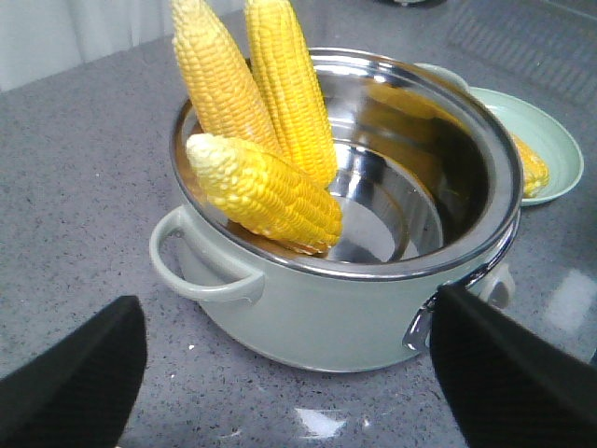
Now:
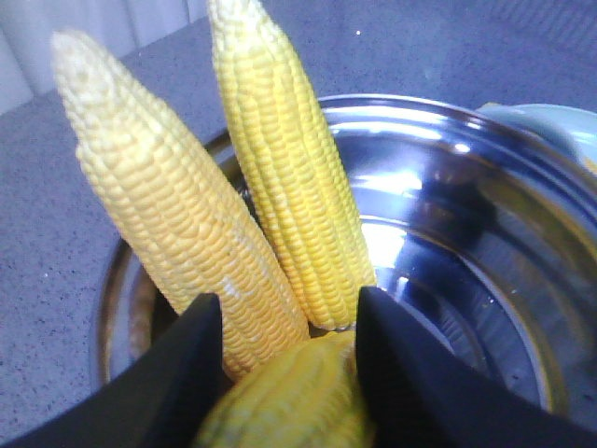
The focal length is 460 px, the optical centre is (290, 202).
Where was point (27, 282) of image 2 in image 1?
[85, 178]
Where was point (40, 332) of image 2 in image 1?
[96, 207]
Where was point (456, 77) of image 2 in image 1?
hidden
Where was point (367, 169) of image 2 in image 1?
[335, 100]
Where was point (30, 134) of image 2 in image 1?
[80, 86]
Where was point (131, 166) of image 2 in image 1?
[203, 46]
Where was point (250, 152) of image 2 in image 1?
[263, 65]
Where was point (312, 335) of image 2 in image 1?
hidden
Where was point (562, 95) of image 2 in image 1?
[488, 89]
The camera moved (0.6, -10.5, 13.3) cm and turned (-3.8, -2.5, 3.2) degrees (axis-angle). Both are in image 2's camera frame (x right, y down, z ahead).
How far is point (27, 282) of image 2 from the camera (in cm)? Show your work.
In image 1: (85, 178)
Lens distortion: small
With the camera's turn undone = (85, 178) rotated by (3.8, 2.5, -3.2) degrees = (106, 159)
Parallax in y = 159 - 282 = -123 px
Pixels from centre = 159 - 202 = -43 px
Depth = (focal length * move down - pixels from centre * move ahead) / parallax = (460 * (-10.5) - (-43) * 13.3) / (-123) = (-4830 - (-571.9)) / (-123) = -4258.1 / (-123) = 34.6 cm
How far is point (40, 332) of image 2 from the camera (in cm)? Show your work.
In image 1: (96, 207)
Lens distortion: small
With the camera's turn undone = (96, 207) rotated by (3.8, 2.5, -3.2) degrees = (119, 187)
Parallax in y = 187 - 332 = -145 px
Pixels from centre = 187 - 202 = -15 px
Depth = (focal length * move down - pixels from centre * move ahead) / parallax = (460 * (-10.5) - (-15) * 13.3) / (-145) = (-4830 - (-199.5)) / (-145) = -4630.5 / (-145) = 31.9 cm
